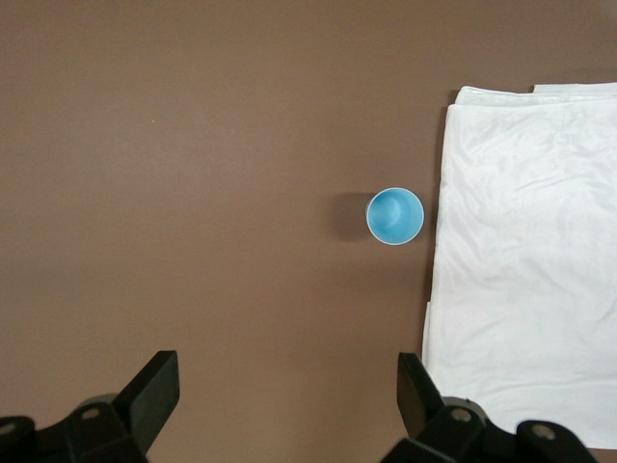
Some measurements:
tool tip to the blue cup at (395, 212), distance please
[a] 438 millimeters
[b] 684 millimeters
a
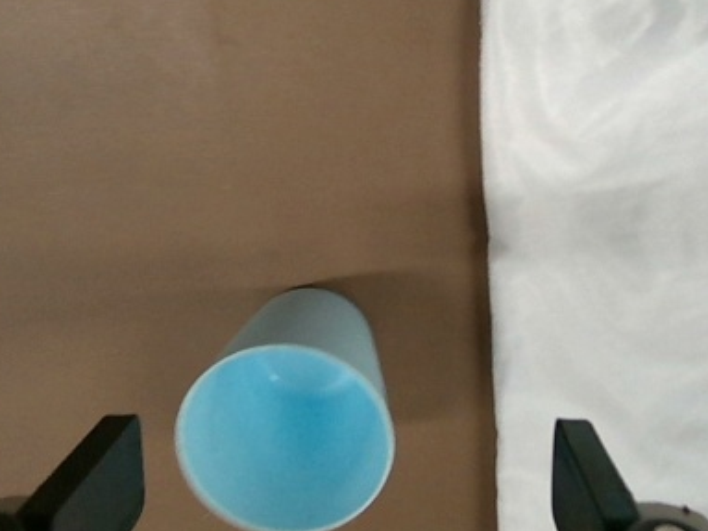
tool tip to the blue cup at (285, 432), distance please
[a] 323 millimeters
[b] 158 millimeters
b
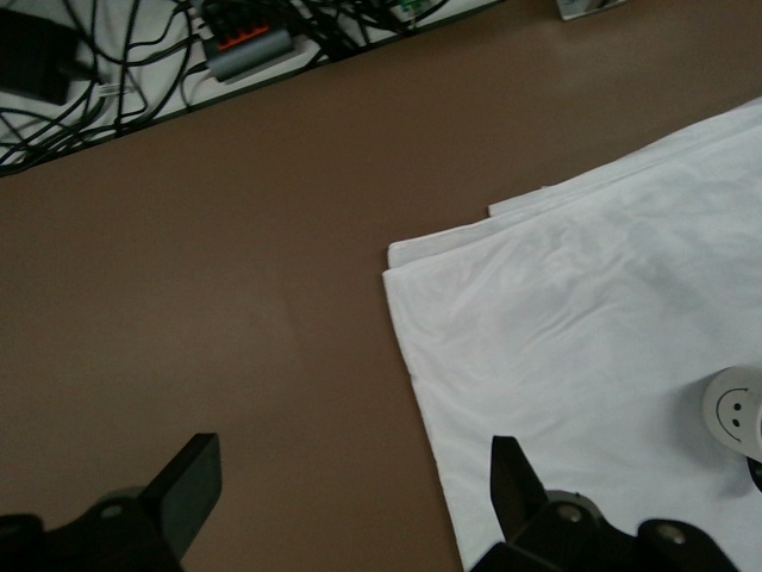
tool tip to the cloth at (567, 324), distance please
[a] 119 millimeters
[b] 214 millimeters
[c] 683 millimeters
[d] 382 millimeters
d
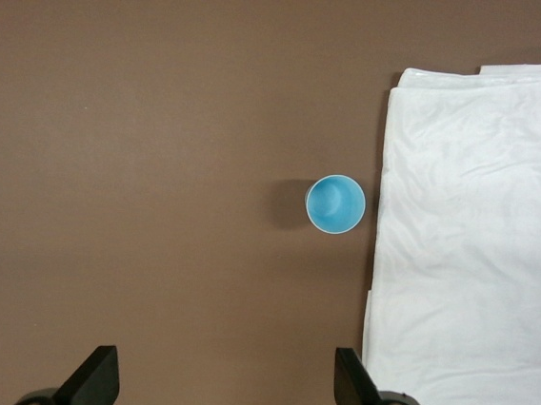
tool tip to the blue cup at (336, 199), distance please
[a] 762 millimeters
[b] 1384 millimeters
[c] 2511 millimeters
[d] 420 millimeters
d
